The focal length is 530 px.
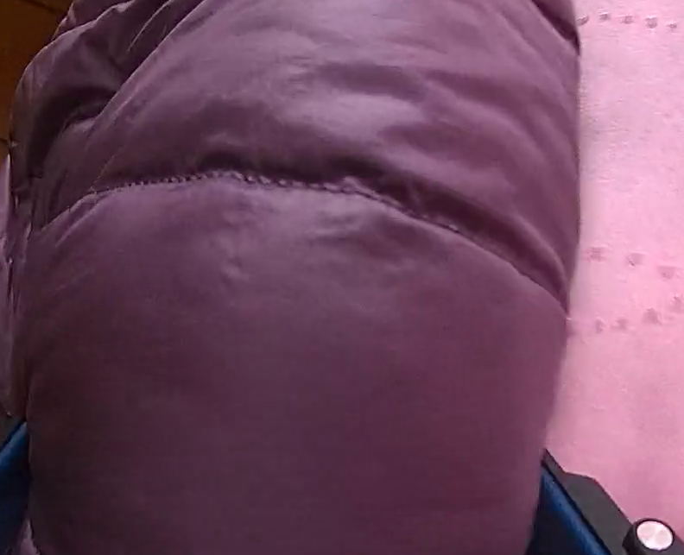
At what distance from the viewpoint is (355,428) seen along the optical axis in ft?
0.217

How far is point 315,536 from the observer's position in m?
0.063

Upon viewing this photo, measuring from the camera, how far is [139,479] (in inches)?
2.61

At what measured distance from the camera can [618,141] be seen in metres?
0.118

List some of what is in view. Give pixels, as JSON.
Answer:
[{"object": "puffy purple jacket", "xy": [288, 214]}]

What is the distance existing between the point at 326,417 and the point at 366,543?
19 millimetres

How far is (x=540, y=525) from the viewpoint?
9.0 cm

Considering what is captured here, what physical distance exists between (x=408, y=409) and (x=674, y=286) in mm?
70

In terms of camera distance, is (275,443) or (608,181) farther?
(608,181)

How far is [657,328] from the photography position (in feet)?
0.320

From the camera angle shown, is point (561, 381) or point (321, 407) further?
point (561, 381)

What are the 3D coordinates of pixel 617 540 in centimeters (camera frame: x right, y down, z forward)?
(4.8, 4.3, 7.2)

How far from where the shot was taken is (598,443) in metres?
0.098

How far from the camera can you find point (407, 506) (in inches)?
2.65

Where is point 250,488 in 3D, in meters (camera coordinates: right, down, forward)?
(-0.011, 0.027, 0.063)

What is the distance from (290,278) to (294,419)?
0.018 metres

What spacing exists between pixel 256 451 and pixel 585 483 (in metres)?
0.064
